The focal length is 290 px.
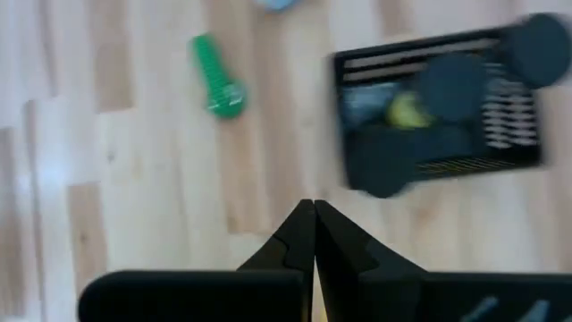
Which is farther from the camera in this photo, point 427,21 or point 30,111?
point 30,111

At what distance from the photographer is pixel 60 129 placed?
322mm

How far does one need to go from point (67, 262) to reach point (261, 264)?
14.15 inches

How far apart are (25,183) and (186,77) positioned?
221 millimetres

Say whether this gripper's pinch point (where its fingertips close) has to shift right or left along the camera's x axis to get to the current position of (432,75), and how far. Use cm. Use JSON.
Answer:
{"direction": "right", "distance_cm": 8.2}

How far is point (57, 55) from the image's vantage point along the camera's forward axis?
0.324 metres

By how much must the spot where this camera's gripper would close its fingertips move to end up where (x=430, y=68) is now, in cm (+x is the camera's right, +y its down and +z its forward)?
(8.1, -7.8, 7.4)

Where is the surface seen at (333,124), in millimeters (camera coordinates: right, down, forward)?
(47, -38, 290)

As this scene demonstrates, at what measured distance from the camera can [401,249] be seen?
0.280 m

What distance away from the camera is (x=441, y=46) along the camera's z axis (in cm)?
23.3

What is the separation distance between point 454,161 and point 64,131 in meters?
0.396

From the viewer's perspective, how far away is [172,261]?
0.304 metres

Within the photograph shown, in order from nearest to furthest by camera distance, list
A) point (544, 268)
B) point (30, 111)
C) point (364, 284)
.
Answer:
point (364, 284) → point (544, 268) → point (30, 111)

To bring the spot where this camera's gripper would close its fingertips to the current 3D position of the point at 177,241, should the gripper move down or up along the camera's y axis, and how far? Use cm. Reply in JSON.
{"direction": "down", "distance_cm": 6.5}

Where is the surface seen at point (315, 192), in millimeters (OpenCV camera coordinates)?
(29, 30, 290)

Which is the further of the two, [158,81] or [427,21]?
[158,81]

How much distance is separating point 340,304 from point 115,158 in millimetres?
316

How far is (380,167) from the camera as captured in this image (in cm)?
18.4

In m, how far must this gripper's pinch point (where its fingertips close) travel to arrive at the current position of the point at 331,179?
0.183

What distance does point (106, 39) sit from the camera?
1.045 feet

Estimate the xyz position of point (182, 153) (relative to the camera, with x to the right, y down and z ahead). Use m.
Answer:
(-0.109, -0.010, 0.306)

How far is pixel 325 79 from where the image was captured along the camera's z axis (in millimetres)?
292

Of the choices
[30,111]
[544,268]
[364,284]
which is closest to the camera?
[364,284]

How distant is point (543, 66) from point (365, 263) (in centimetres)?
19.7

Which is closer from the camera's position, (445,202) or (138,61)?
(445,202)

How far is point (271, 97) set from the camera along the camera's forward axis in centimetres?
29.7

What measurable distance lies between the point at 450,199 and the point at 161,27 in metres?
0.345
